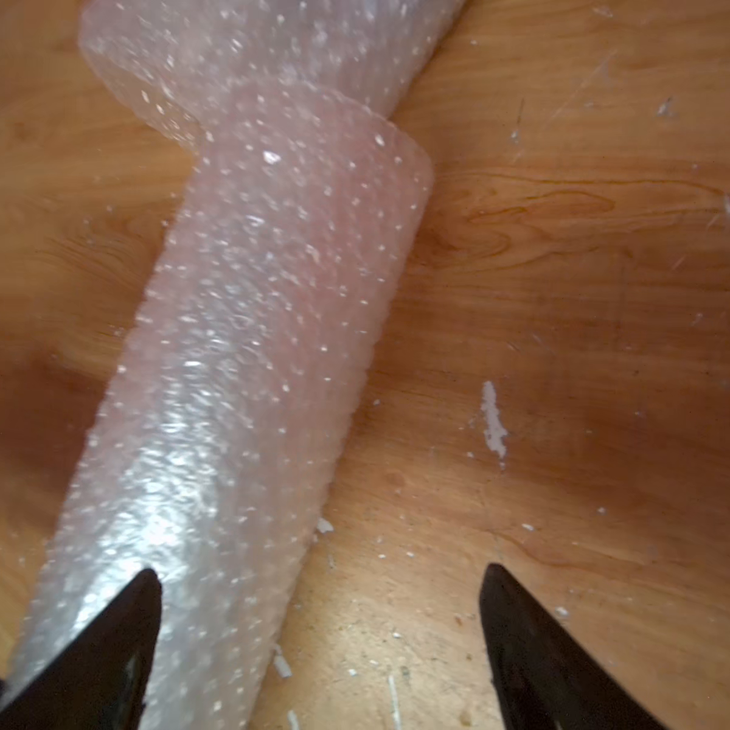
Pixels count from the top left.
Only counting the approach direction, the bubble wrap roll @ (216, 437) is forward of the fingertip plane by 5.2 cm.
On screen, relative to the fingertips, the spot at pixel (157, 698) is lower.
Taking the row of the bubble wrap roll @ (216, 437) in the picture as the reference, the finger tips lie below it.
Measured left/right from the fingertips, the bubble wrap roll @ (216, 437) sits 3.8 cm left.
